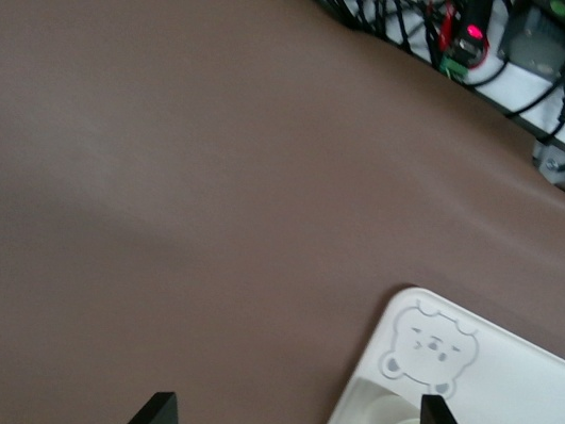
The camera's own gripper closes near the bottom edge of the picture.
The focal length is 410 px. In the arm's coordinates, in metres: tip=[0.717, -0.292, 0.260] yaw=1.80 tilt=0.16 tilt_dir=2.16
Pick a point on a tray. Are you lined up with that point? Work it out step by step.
Tray: at (535, 389)
Spot straight below the gripper: (276, 313)
Offset right in the image ~ 0.290 m
Offset up in the image ~ -0.099 m
Image right, in the arm's axes = (cos(yaw), sin(yaw)) = (cos(1.80), sin(1.80)) = (-0.227, 0.974)
Image up, in the arm's axes = (-sin(yaw), cos(yaw)) = (-0.974, -0.227)
Move = offset right * image right + offset up * image up = 0.290 * (-0.227, 0.974) + (-0.099) * (-0.974, -0.227) = (0.031, 0.305) m
Target = tip + move = (0.717, -0.292) + (0.031, 0.305) = (0.748, 0.013) m
Distance to move = sqrt(0.031**2 + 0.305**2) = 0.307 m
Lined up (within 0.02 m)? 0.307 >= 0.02, so no
